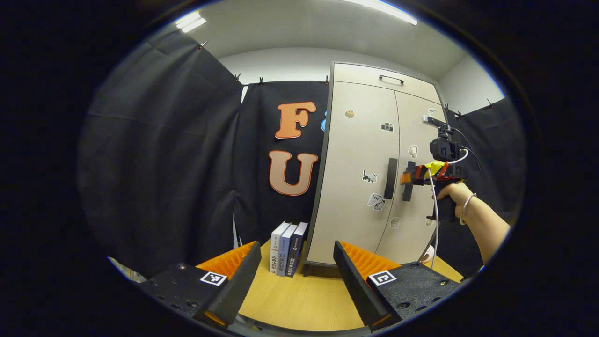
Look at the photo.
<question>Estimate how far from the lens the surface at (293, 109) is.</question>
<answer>40.0 inches</answer>
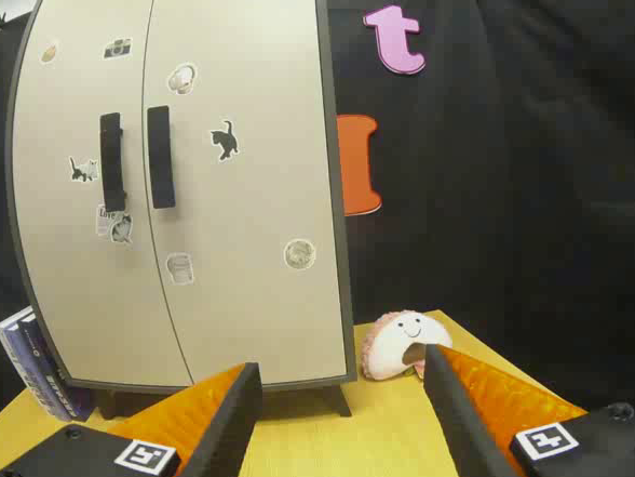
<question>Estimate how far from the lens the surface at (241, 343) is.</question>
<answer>20.2 inches</answer>
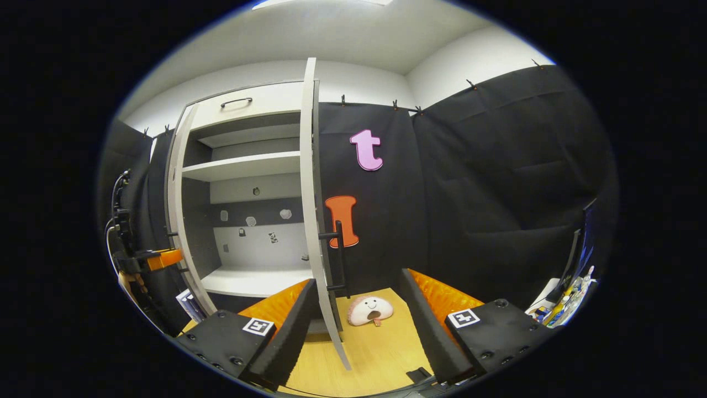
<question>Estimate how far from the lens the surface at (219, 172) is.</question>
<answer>8.4 inches</answer>
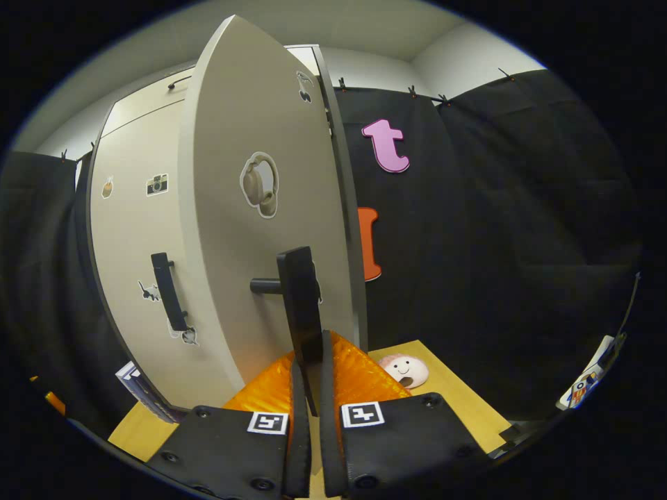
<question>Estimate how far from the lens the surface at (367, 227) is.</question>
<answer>14.2 inches</answer>
